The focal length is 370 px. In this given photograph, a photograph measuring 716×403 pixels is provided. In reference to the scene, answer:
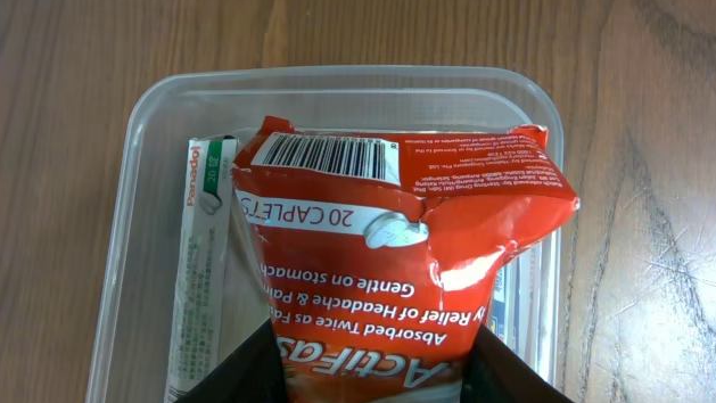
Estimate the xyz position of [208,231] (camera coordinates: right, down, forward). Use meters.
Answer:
(-0.051, 0.010, 0.126)

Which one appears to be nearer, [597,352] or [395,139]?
[395,139]

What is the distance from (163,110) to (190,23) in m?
0.063

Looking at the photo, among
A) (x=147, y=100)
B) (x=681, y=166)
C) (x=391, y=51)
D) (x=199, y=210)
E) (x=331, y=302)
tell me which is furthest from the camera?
(x=147, y=100)

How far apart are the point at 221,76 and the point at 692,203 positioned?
0.860 feet

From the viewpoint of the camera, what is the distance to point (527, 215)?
0.224ft

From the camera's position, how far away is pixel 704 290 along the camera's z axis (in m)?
0.158

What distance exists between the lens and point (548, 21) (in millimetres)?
188

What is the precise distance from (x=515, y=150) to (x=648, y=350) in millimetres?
148

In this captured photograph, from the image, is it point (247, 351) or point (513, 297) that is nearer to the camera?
point (247, 351)

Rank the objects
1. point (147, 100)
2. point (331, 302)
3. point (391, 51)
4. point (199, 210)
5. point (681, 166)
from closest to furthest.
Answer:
point (331, 302)
point (199, 210)
point (681, 166)
point (391, 51)
point (147, 100)

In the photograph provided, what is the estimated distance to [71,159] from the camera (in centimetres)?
26.3

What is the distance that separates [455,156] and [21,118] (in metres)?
0.346

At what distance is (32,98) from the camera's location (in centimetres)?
28.0

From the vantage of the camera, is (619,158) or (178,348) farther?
(619,158)

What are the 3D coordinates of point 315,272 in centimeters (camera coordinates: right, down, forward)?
(-0.8, 1.3, 6.9)

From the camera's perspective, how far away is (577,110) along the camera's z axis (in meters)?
0.179

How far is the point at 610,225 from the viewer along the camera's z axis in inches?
6.70

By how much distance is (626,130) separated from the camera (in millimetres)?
173

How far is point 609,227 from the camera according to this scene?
0.558 feet

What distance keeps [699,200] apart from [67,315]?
36.6 cm

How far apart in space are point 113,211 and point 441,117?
0.723 feet

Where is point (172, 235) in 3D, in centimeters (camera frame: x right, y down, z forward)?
(-11.7, 2.1, 23.3)
